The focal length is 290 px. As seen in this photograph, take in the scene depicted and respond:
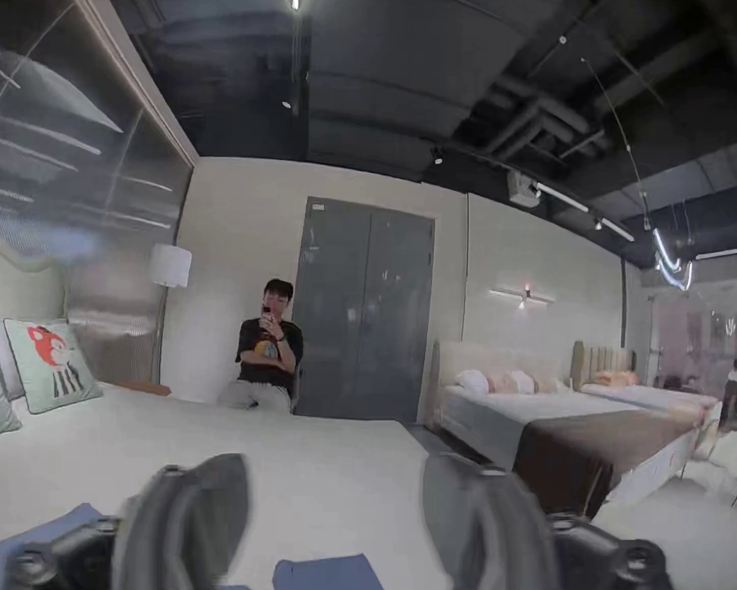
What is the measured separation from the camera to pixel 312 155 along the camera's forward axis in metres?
2.938

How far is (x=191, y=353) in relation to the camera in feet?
8.197

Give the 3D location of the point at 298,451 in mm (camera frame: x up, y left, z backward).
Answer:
(-513, 227, -836)

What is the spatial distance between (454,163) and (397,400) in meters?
3.003

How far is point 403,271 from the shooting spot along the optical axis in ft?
10.202

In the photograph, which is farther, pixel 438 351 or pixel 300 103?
pixel 438 351

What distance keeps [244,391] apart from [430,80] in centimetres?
247.6

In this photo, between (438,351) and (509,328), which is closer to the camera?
(438,351)

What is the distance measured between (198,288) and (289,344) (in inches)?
60.43

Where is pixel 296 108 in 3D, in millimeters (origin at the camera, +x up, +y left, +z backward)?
(1571, 549, -2061)

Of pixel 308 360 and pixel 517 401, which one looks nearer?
pixel 517 401

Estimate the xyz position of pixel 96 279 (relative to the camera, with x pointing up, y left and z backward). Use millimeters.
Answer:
(177, 1842, -1393)

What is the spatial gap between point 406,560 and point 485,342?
311.3 cm

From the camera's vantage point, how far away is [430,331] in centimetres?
310.2

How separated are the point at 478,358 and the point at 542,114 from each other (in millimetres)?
2893

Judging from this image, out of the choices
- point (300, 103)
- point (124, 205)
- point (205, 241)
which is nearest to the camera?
point (124, 205)

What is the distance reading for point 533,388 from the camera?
2.615 m

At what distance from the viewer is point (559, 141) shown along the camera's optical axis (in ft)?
10.278

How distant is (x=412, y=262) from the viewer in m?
3.143

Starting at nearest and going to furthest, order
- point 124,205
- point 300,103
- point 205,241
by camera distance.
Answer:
1. point 124,205
2. point 300,103
3. point 205,241

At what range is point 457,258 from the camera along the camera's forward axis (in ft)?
10.746

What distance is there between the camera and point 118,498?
34.1 centimetres

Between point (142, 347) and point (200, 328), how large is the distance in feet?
2.106
